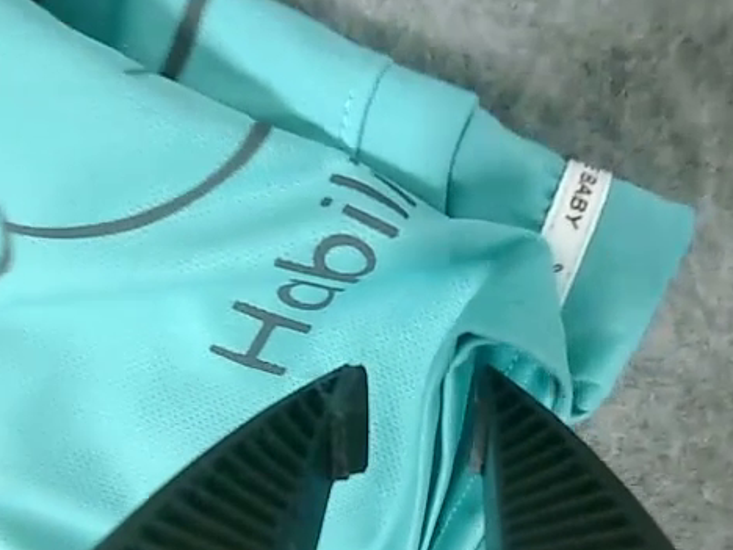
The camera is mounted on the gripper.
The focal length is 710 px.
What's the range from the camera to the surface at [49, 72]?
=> roughly 15 cm
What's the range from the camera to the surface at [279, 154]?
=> roughly 15 cm
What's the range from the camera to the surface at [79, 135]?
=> roughly 15 cm
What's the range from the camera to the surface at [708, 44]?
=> roughly 16 cm
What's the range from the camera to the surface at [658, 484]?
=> roughly 20 cm
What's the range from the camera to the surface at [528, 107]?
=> roughly 16 cm
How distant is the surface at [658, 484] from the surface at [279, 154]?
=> roughly 14 cm
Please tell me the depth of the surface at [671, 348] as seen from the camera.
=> roughly 19 cm
